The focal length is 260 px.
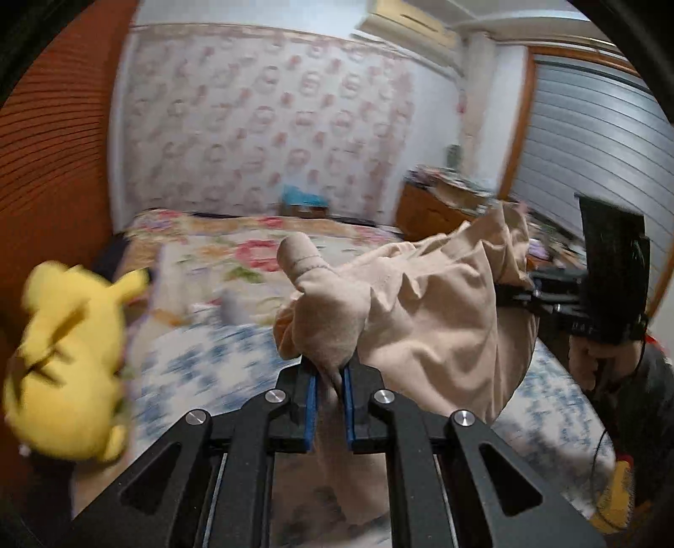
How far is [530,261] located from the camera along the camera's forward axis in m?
1.121

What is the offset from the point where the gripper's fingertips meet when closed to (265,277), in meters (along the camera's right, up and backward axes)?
(-0.223, 0.063, -0.749)

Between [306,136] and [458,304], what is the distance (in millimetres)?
1931

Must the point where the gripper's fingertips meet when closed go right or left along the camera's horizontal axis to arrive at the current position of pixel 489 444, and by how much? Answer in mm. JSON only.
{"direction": "right", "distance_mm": 43}

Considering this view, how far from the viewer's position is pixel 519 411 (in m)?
0.270

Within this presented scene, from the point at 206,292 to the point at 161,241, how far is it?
16.28 inches

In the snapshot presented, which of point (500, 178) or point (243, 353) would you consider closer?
point (243, 353)

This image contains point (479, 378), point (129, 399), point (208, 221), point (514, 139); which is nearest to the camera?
point (479, 378)

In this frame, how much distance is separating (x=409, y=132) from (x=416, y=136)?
7.9 centimetres

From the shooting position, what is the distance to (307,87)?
1.477 m

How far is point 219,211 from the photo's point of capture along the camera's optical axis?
5.965ft

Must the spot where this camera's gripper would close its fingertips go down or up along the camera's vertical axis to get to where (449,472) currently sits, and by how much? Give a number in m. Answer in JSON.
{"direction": "down", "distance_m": 0.017}

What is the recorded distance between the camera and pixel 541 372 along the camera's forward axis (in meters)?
0.347

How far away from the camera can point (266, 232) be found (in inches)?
47.27

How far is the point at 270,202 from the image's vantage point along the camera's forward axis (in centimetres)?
191.7

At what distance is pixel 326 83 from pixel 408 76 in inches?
28.14

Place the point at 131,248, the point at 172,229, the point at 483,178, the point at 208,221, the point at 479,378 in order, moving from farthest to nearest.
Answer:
1. the point at 483,178
2. the point at 208,221
3. the point at 172,229
4. the point at 131,248
5. the point at 479,378

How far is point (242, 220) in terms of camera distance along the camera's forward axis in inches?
49.15

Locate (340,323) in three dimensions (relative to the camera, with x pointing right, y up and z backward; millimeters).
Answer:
(4, -14, -94)

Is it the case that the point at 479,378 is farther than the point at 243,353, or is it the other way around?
the point at 243,353

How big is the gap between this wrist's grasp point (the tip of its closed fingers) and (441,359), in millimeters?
65

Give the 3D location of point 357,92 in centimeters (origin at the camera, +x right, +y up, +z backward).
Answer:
(21.1, 146.7, -158.7)

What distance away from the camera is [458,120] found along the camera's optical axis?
1868 mm

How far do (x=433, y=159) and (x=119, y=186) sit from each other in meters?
2.688

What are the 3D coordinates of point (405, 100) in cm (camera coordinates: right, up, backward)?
(61.8, 152.7, -169.4)

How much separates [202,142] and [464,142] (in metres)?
2.076

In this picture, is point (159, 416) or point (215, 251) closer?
point (159, 416)
